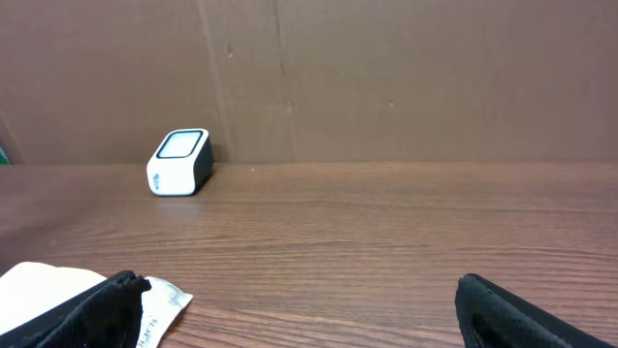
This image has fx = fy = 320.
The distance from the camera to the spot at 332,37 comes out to fifty-five centimetres.
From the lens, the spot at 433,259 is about thirty-six centimetres away.
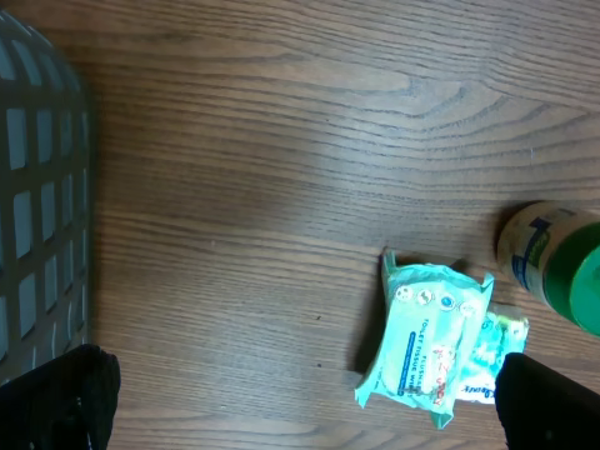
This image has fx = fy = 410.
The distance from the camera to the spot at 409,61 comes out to twenty-seven centimetres.
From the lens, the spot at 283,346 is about thirty-two centimetres away.
